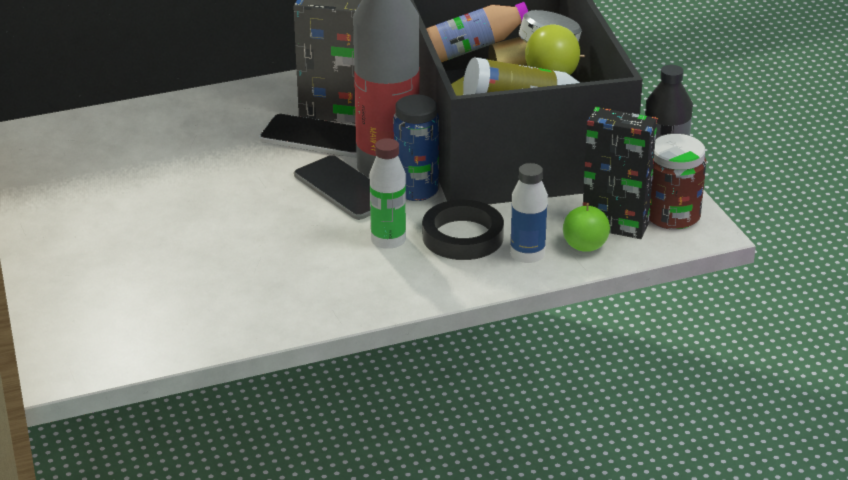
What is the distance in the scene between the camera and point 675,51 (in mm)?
4274

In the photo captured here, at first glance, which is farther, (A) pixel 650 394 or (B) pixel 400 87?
(A) pixel 650 394

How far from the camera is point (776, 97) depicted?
4094 millimetres

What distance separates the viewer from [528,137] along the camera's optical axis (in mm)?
2420

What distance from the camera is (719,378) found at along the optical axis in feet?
10.693

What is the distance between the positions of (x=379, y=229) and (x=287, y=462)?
825 mm

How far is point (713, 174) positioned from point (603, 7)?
0.787 m

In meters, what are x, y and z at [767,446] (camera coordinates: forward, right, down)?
(3.106, 0.587, 0.353)

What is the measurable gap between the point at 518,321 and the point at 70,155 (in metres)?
1.103

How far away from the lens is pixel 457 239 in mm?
2355

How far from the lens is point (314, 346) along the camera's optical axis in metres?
2.214

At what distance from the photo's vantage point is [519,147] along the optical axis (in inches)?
95.50

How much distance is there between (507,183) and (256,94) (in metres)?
0.470

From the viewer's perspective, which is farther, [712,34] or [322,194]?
[712,34]

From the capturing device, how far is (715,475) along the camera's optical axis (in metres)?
3.045

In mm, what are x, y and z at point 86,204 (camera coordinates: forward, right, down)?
(2468, -458, -48)

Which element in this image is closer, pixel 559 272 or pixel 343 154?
pixel 559 272

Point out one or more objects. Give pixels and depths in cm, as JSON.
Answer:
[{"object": "bottle", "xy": [475, 30], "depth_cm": 262.2}, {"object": "phone", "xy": [338, 185], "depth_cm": 249.2}]
